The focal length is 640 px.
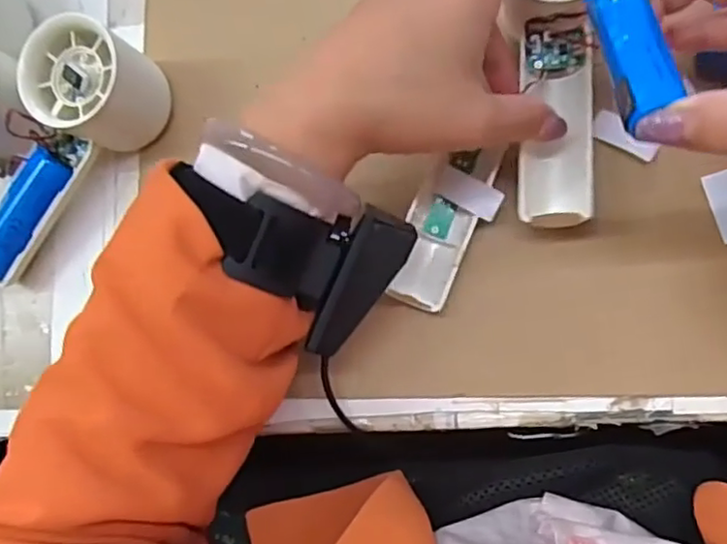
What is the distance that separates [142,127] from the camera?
364 millimetres

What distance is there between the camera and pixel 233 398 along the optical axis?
26.3cm

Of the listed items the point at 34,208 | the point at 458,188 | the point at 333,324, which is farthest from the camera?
the point at 34,208

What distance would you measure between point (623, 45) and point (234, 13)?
9.47 inches

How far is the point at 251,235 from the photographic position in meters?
0.25

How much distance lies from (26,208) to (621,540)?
0.34m

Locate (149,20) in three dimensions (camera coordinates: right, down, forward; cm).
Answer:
(-12.4, -14.6, 39.3)

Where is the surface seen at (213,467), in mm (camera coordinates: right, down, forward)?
(-65, 85, 278)

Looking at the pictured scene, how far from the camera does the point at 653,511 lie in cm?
34.4

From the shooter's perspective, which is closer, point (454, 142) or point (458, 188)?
point (454, 142)

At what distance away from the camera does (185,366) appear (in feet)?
0.81

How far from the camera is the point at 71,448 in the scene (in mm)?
246

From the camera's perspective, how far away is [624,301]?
30.7 centimetres

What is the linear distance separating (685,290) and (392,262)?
14.4cm

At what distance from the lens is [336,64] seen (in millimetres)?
261

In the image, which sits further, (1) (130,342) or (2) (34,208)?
(2) (34,208)

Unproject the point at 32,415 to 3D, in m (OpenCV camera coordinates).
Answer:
(-0.131, 0.057, 0.259)

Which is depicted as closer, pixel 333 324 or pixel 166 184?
pixel 166 184

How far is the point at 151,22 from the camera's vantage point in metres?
0.39

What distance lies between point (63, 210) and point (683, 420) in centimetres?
34.8

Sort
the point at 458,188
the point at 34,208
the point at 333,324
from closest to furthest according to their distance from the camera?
the point at 333,324 → the point at 458,188 → the point at 34,208

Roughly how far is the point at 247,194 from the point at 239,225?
0.01 metres

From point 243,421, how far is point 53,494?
0.246 ft
